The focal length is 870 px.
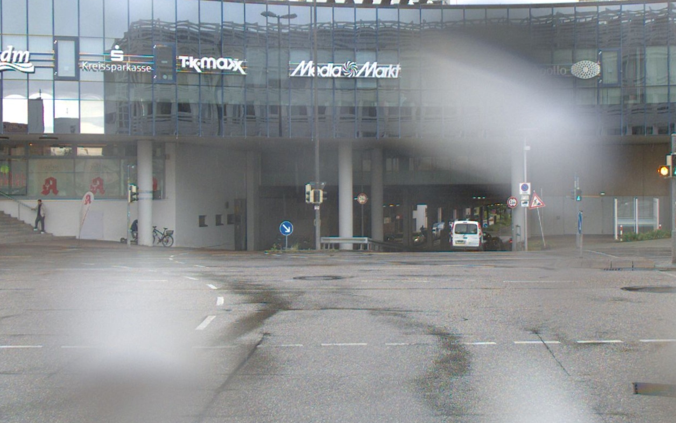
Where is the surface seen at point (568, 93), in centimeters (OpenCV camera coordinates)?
(1180, -576, 4447)

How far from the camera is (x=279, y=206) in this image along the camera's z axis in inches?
2616

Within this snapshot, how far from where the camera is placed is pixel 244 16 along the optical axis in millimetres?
45592

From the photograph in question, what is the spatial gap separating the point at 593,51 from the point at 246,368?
42752mm

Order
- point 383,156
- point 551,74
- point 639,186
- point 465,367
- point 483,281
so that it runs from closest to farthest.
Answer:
1. point 465,367
2. point 483,281
3. point 551,74
4. point 639,186
5. point 383,156

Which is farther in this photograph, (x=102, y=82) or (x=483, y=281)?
(x=102, y=82)

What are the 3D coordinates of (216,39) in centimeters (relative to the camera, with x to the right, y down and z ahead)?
(-635, -852, 4508)

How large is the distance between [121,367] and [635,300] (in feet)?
28.9

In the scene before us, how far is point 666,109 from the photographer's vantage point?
152 ft

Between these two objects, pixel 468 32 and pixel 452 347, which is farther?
pixel 468 32

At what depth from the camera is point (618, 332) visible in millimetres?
10185

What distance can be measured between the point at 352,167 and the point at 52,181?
54.8 feet

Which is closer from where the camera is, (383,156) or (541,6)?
(541,6)

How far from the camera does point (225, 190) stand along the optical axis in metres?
56.3

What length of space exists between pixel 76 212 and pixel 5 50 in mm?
9612

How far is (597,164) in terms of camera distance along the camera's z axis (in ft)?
178

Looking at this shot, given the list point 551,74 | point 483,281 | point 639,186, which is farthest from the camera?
point 639,186

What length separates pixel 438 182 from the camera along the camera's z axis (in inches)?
2251

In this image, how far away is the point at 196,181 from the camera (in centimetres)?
5213

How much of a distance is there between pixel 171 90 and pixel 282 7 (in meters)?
7.28

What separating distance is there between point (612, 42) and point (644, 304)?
120ft

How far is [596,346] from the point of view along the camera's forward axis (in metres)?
9.14

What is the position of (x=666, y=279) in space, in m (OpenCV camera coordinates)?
(6.58, 1.31, 17.47)
